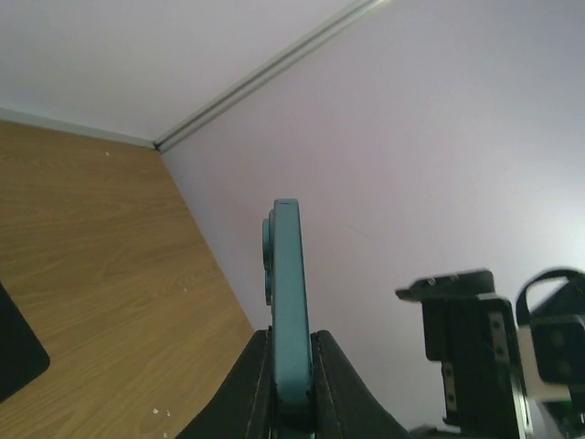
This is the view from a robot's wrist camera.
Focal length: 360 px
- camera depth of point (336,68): 0.763 m.
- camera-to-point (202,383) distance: 0.558 m.
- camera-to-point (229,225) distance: 0.841 m.
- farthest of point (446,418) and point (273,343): Point (446,418).
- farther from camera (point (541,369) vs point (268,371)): Point (541,369).
